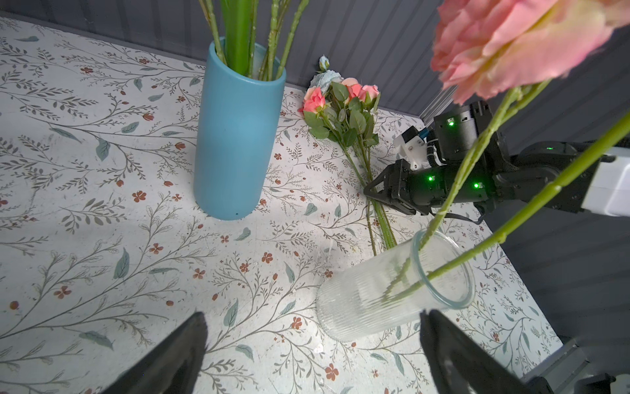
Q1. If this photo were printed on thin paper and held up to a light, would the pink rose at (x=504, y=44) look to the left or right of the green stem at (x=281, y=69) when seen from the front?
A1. right

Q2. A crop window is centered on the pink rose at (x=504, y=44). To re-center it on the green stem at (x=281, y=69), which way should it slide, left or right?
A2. left

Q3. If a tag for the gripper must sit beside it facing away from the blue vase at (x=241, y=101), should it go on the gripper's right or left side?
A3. right

